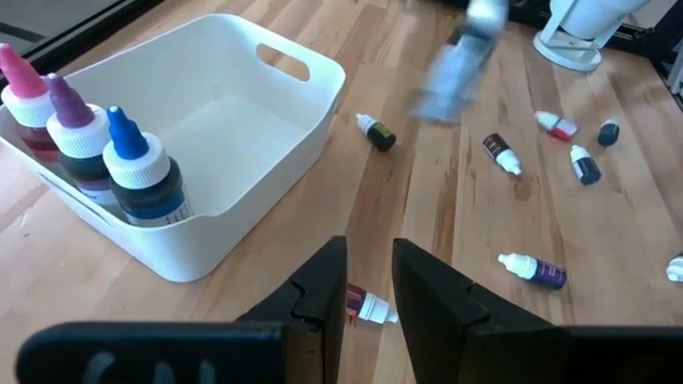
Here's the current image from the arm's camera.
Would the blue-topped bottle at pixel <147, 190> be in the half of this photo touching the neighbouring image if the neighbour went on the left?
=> Yes
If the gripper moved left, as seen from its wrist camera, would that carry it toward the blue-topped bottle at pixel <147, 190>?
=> Yes
